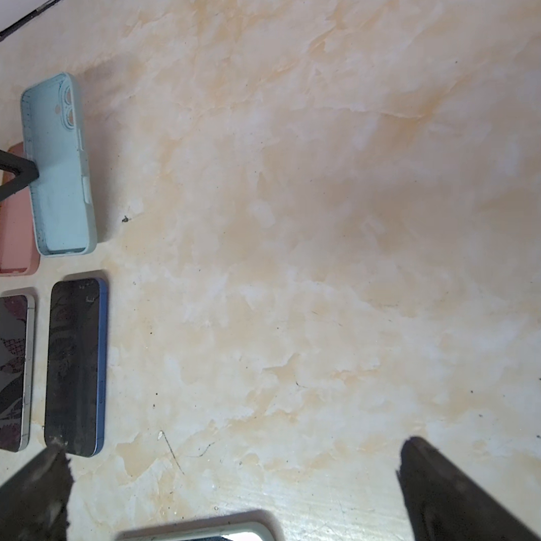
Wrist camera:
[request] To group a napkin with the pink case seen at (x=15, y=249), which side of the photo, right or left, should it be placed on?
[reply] left
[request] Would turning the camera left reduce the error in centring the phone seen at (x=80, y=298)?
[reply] yes
